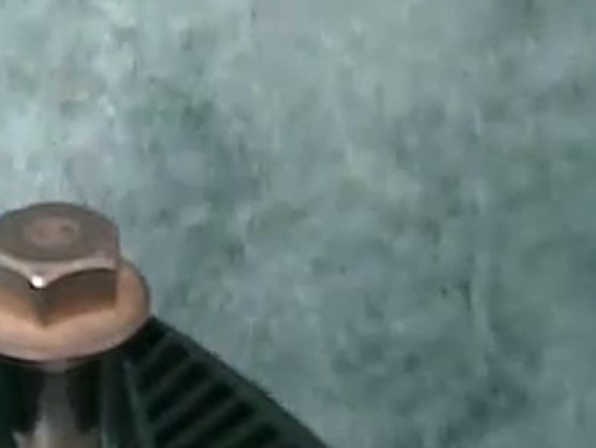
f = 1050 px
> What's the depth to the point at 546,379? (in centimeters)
15.6
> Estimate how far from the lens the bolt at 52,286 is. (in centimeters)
10.8
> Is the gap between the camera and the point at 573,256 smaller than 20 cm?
yes
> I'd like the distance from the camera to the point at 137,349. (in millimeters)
116
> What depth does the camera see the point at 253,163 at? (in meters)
0.149
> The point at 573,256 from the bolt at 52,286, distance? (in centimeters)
7.8
